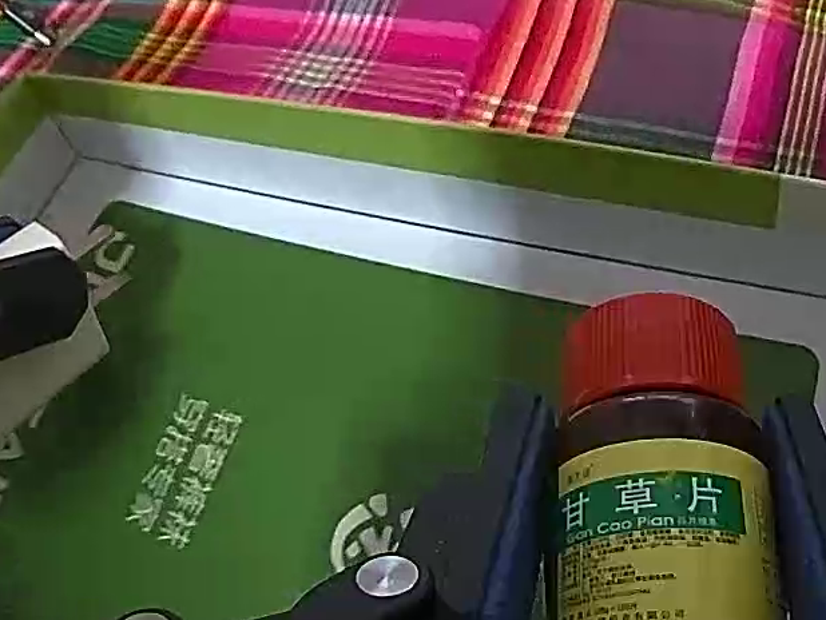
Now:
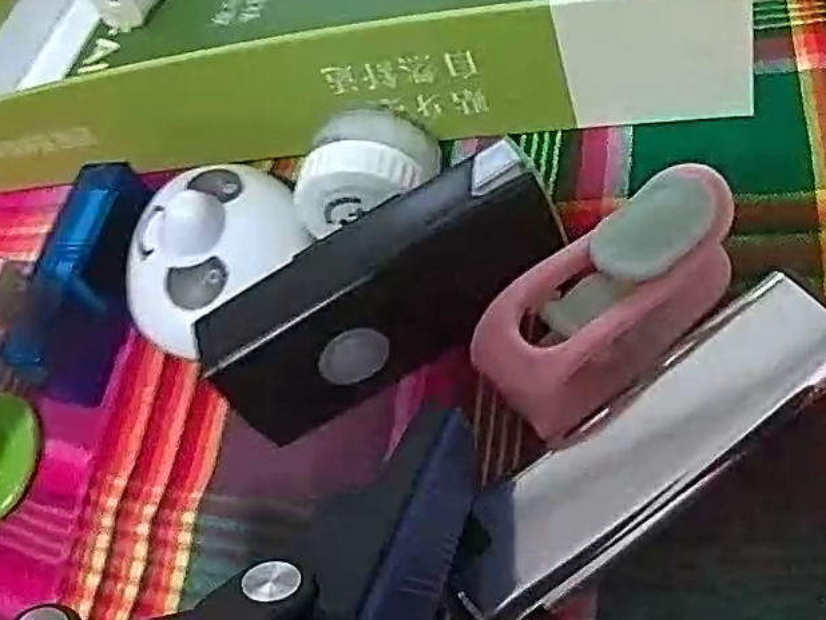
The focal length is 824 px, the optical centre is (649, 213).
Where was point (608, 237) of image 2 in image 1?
out of view
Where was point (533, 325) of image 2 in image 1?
out of view
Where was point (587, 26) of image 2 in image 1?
out of view
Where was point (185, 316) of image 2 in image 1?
out of view
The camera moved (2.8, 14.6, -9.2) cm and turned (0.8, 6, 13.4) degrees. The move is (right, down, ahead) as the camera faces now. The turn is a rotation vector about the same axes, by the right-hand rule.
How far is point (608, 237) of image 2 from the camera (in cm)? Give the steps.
In image 1: out of view, so can't triangulate
Depth ≈ 13.0 cm
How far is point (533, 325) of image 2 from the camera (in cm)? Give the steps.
In image 1: out of view, so can't triangulate
Depth ≈ 12.5 cm
